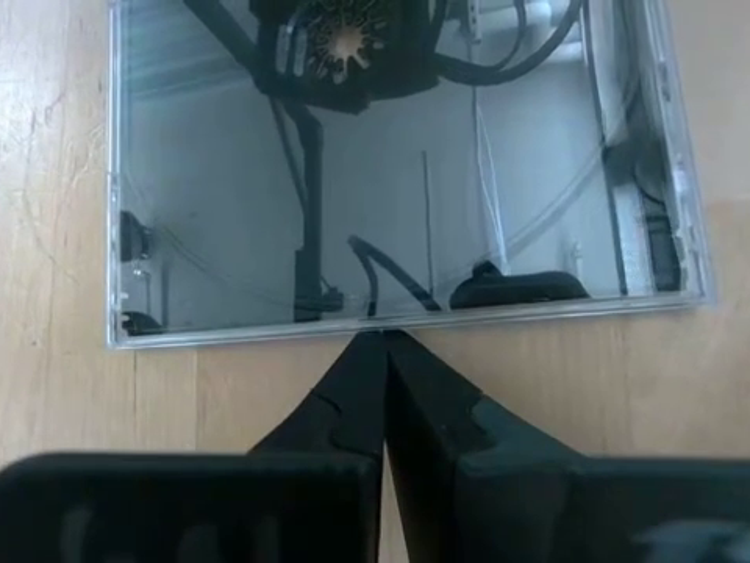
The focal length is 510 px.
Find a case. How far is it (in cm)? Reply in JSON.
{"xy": [491, 202], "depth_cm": 10.0}
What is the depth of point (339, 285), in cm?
10.6
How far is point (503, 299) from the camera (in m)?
0.097
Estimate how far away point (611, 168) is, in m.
0.094
